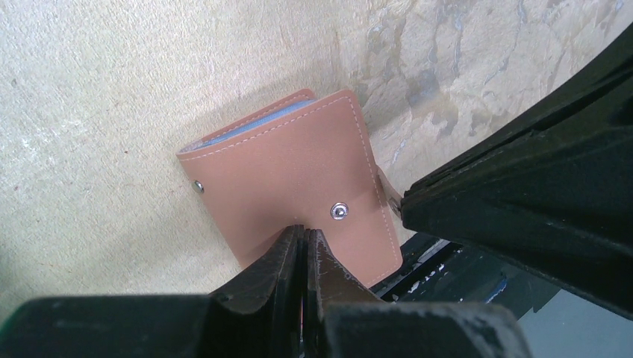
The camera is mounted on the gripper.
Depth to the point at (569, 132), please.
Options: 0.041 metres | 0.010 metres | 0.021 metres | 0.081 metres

0.081 metres

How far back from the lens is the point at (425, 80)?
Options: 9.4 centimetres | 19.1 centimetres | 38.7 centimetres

19.1 centimetres

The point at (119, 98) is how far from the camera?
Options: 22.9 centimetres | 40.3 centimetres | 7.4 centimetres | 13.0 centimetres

13.0 centimetres

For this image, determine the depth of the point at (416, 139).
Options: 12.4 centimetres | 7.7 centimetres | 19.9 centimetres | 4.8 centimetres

19.9 centimetres

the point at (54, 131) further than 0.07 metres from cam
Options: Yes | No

Yes

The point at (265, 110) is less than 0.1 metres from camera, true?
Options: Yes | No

No

